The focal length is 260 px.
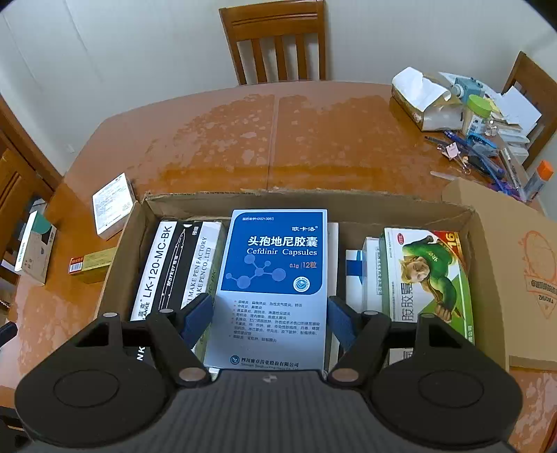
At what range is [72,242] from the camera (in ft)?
1.10

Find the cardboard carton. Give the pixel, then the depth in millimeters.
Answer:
[313, 200], 187 millimeters

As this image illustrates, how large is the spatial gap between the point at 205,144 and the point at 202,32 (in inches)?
30.77

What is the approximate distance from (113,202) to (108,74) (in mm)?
1107

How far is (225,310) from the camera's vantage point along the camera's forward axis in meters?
0.16

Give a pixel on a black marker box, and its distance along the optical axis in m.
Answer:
(164, 265), 0.203 m

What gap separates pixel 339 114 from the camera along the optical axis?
1.304 ft

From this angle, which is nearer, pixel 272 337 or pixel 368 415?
pixel 368 415

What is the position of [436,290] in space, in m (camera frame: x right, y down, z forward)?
(0.119, 0.036, 0.156)

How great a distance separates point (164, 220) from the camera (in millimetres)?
228

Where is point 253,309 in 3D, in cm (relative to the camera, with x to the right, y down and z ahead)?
(-1.0, 4.2, 15.4)

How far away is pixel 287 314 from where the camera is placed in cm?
14.9

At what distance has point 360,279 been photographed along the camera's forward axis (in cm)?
21.3

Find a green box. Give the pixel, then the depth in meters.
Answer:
[428,275], 0.162 meters

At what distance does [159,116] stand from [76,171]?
0.23 meters

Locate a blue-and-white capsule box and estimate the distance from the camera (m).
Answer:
[275,265], 0.166 m

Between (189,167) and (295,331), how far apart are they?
313mm

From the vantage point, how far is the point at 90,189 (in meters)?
0.40

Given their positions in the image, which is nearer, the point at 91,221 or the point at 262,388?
the point at 262,388

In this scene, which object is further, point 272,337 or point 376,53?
point 376,53

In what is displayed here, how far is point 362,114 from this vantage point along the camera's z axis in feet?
1.29
